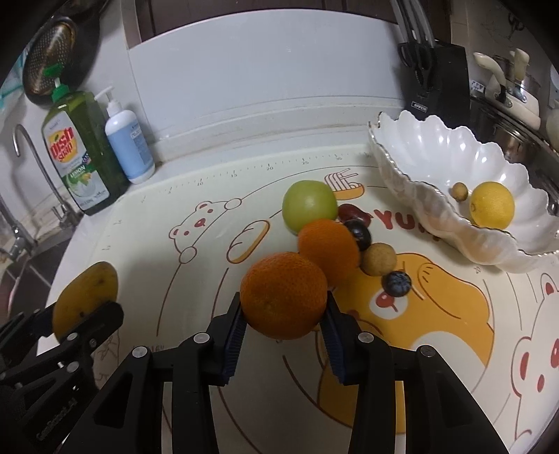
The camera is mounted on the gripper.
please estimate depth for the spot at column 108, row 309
3.8 inches
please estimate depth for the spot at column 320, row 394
4.2 inches
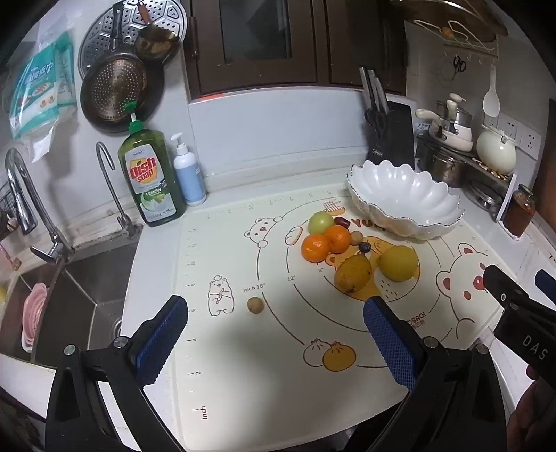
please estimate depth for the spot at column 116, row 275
14.7 inches
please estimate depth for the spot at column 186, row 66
15.5 inches
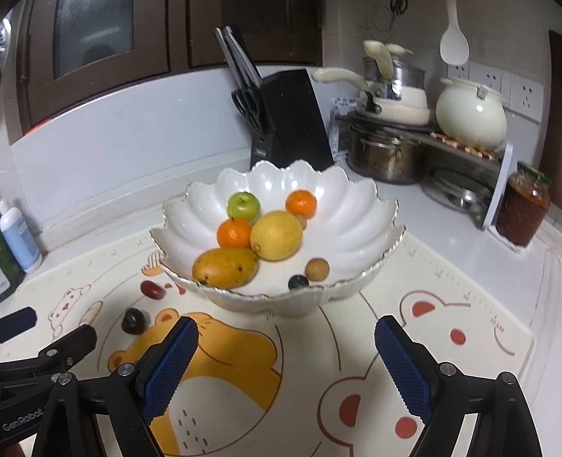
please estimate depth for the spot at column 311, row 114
16.9 inches
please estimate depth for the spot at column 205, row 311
9.3 inches
